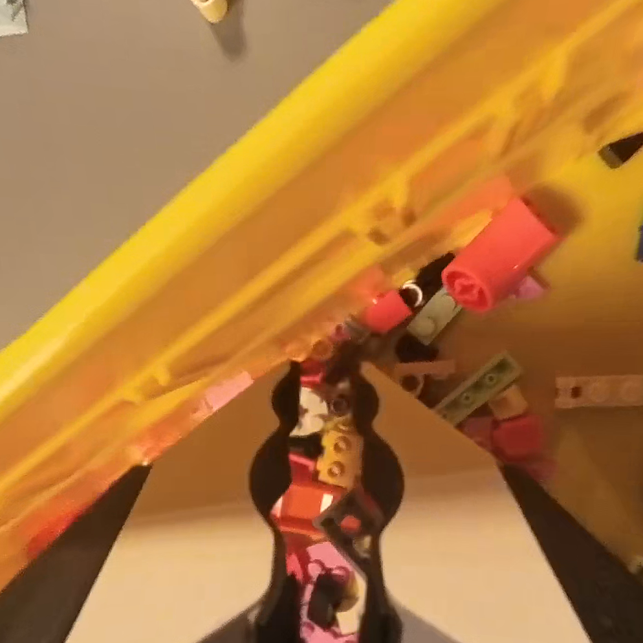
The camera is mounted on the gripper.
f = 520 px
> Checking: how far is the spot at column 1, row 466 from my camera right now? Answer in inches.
Around 3.3 in.
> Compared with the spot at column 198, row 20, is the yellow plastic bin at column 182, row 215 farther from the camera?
No
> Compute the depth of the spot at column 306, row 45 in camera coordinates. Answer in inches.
It's 6.1 in away.
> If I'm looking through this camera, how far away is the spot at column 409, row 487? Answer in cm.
8.7 cm, roughly.
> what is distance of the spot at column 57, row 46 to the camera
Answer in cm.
17.1 cm.
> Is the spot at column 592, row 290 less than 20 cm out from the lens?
Yes
